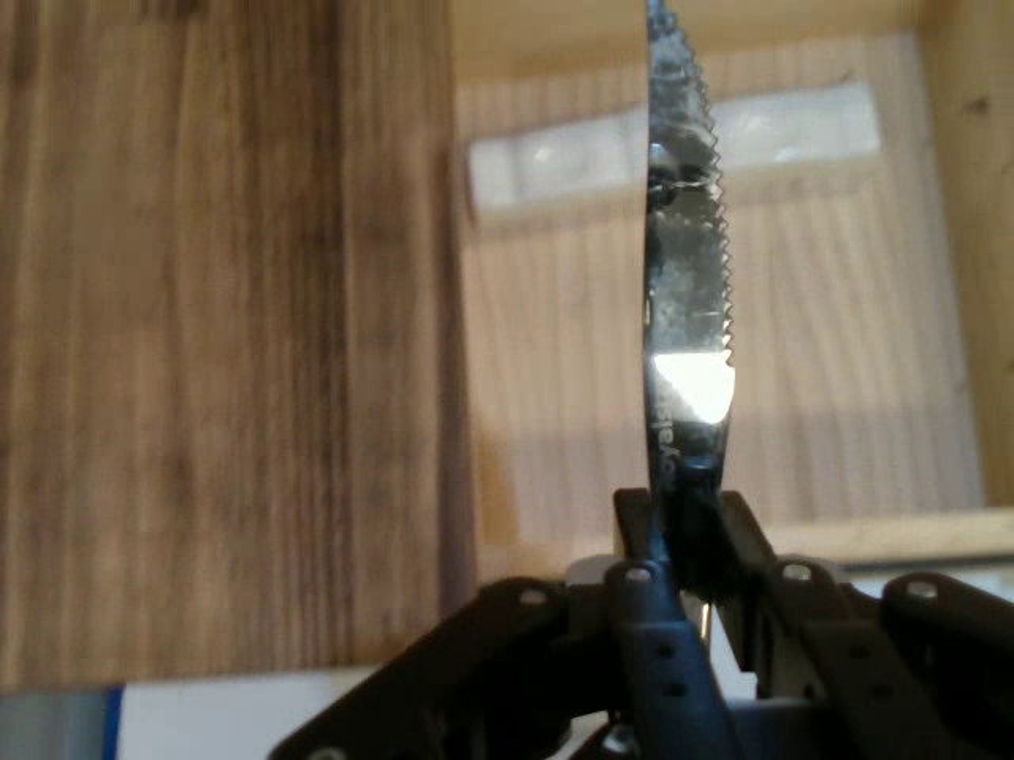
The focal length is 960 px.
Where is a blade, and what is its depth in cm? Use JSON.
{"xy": [688, 341], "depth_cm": 16.7}
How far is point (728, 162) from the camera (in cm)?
50.2
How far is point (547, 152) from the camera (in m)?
0.514
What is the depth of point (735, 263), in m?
0.513
